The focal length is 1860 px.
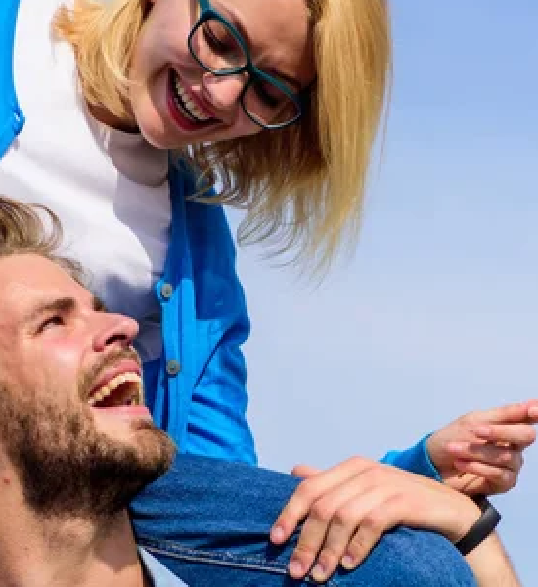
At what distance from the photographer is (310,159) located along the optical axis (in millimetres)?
5453

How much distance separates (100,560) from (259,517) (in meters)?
0.42

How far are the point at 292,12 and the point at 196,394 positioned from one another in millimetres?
1128

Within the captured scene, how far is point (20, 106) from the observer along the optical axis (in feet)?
16.1

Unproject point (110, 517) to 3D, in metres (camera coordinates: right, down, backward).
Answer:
(-0.40, 0.57, -4.67)

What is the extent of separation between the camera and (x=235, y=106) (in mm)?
4955

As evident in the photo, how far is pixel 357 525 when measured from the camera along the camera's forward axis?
443 cm

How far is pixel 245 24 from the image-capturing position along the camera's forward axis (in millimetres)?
4944

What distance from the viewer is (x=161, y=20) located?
16.5ft

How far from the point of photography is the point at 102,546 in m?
4.66

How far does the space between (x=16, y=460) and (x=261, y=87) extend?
3.94 ft

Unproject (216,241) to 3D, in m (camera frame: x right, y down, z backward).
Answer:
(-0.16, -0.15, -5.49)

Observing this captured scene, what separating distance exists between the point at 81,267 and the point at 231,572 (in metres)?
0.97

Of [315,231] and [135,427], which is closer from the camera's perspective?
[135,427]

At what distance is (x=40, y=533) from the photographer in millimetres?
4637

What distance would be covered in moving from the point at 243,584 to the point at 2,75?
57.9 inches

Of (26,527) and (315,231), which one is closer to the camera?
(26,527)

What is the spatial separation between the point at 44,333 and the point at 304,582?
0.93 meters

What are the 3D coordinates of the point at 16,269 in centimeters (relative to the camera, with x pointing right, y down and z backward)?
(-66, -6, -483)

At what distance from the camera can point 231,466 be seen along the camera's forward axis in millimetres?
4780
